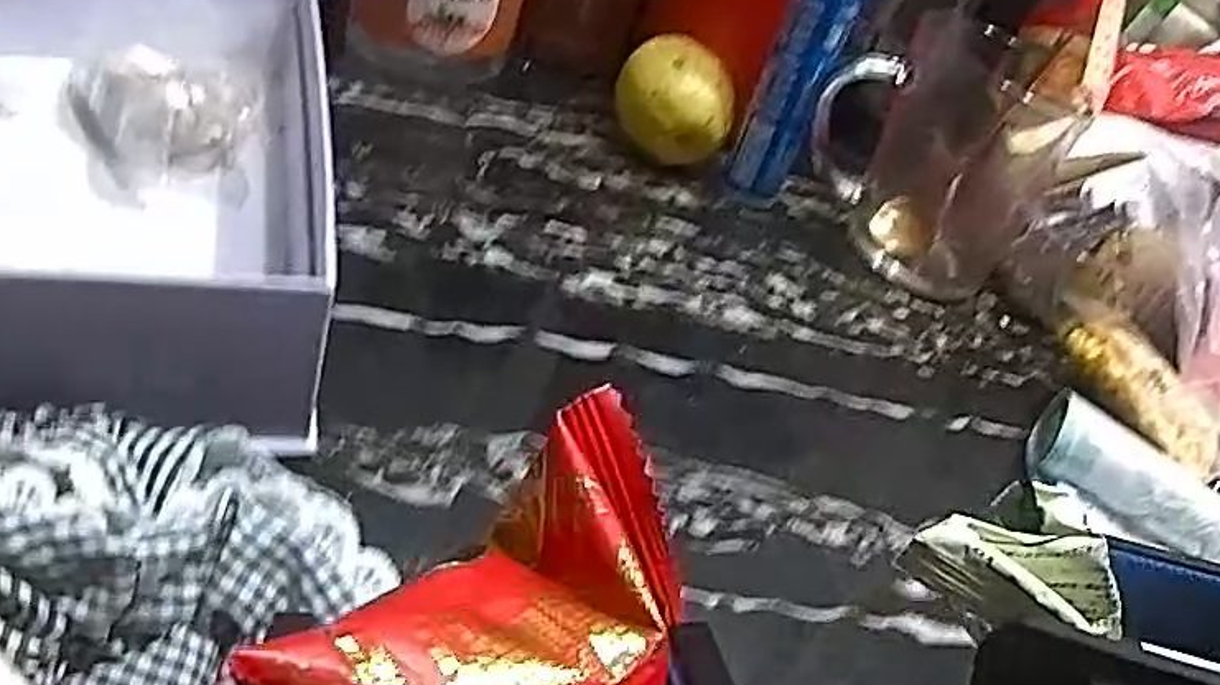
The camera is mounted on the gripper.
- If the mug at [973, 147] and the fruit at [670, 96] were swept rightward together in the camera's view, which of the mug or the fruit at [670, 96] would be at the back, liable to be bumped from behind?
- The fruit.
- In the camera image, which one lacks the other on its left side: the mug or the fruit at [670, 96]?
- The fruit.
